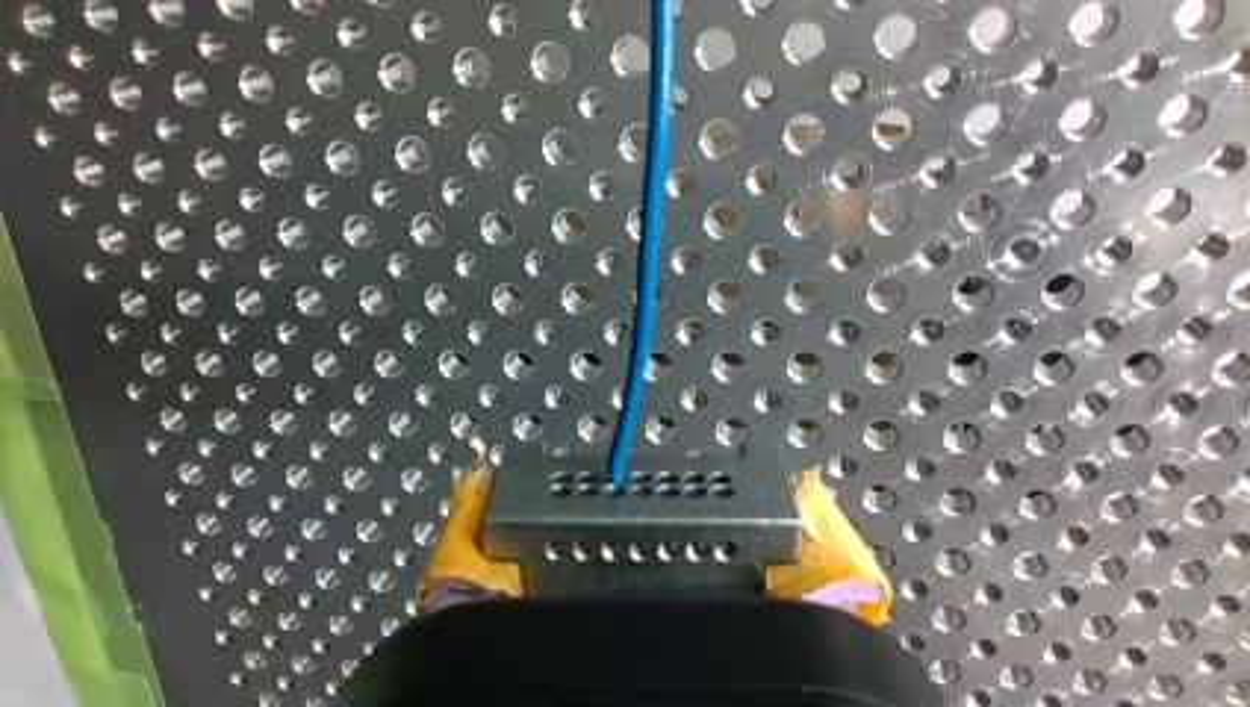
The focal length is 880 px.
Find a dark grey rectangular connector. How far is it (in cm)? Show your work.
Pixel: (673, 534)
Endpoints: (487, 525), (800, 525)
Size in the image = 800 − 487 = 313 px
Physical size ≈ 4.0 cm
Depth = focal length × physical size ÷ size in the image = 880 × 4.0 ÷ 313 = 11.2 cm
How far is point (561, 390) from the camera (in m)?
0.256
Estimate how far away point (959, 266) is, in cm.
21.7
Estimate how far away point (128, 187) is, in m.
0.254
